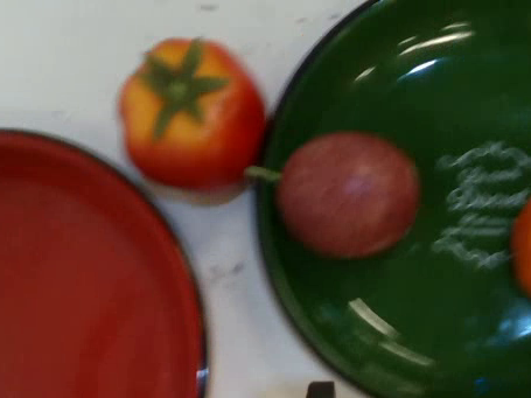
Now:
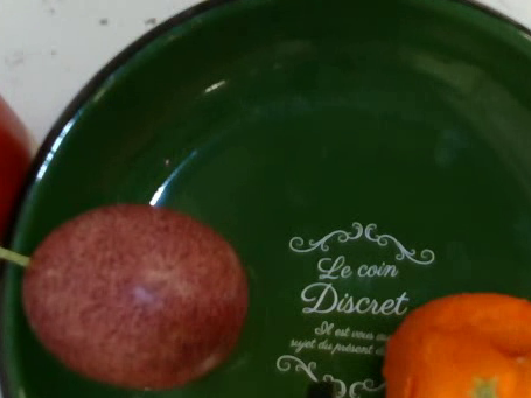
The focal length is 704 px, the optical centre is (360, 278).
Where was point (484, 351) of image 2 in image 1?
out of view
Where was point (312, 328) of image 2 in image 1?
[459, 218]
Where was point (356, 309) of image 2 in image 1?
[491, 202]
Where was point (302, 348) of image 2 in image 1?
[452, 233]
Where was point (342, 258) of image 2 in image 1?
[480, 167]
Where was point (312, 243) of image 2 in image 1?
[458, 158]
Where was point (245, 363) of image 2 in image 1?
[415, 244]
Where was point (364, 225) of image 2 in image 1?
[496, 142]
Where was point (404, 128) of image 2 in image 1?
[520, 71]
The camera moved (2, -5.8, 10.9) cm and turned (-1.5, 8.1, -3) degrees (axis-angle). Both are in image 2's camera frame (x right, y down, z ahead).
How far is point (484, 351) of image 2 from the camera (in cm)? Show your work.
Same point in image 1: out of view, so can't triangulate
Depth by eye ≈ 21.1 cm
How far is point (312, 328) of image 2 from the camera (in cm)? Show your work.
Same point in image 1: (459, 218)
Lens distortion: small
Without the rotation = (459, 218) rotated by (1.5, -8.1, 3) degrees = (362, 203)
Shift in y = 203 - 328 = -125 px
Pixels from centre = 203 - 278 = -75 px
Depth = (focal length · move down - pixels from centre · move ahead) / shift = (704 · (-5.8) - (-75) · 10.9) / (-125) = (-4083.2 - (-817.5)) / (-125) = -3265.7 / (-125) = 26.1 cm
